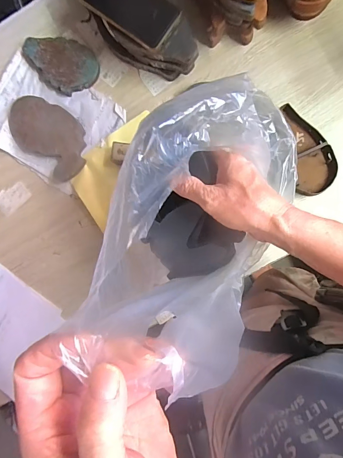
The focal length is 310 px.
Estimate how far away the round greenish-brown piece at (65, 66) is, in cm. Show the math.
Opposite edges: (24, 41), (95, 82)
Actual size ~ 15.9 cm
Size in the image = sqrt((95 - 24)**2 + (82 - 41)**2) = 82 px
Depth = focal length * actual size / size in the image = 310 * 15.9 / 82 = 60.1 cm
